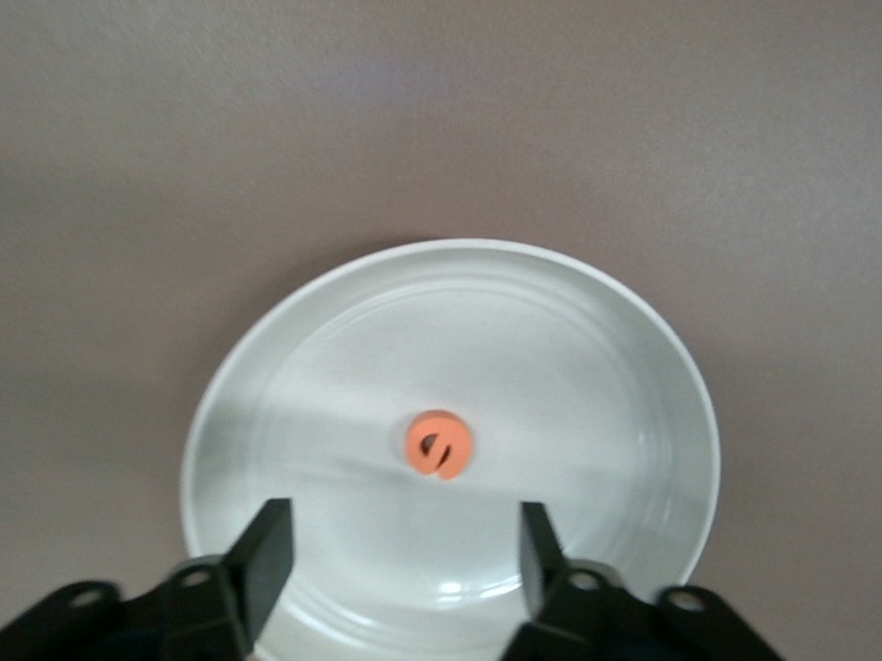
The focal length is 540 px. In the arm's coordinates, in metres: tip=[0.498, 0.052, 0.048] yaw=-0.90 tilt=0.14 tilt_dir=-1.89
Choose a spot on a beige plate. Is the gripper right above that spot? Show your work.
Beige plate: pixel (579, 358)
Going straight down, the gripper lands at: (406, 458)
Error right in the picture ≈ 0.067 m
Error up in the picture ≈ 0.038 m
Picture right, in the arm's axes = (cos(yaw), sin(yaw)) = (cos(-0.90), sin(-0.90)) = (0.622, -0.783)
Picture up, in the arm's axes = (-sin(yaw), cos(yaw)) = (0.783, 0.622)
Move = error right · picture right + error up · picture up = 0.067 · (0.622, -0.783) + 0.038 · (0.783, 0.622) = (0.071, -0.029) m
Target = tip + move = (0.498, 0.052) + (0.071, -0.029) = (0.569, 0.023) m
Length of the move = √(0.071² + (-0.029)²) = 0.077 m
Lined up (within 0.02 m)? 0.077 ≥ 0.02, so no
